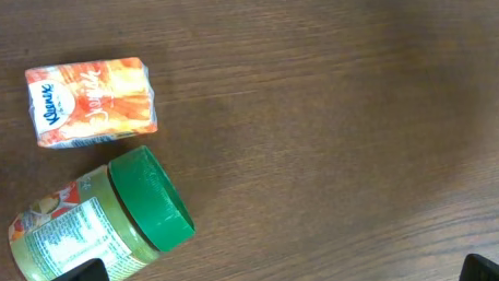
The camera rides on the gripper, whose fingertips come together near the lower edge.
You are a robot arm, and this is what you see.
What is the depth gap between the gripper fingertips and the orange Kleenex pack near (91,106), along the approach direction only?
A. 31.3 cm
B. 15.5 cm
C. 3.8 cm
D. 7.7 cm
B
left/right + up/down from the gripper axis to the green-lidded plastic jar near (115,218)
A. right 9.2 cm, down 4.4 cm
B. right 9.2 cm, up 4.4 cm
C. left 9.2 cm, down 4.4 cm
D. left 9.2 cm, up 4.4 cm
C
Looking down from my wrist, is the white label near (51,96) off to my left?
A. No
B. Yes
B
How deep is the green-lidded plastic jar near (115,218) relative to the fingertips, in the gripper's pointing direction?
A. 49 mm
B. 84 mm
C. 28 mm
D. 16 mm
B
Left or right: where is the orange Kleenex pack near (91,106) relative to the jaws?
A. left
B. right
A
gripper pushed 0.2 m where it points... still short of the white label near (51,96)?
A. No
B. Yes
A
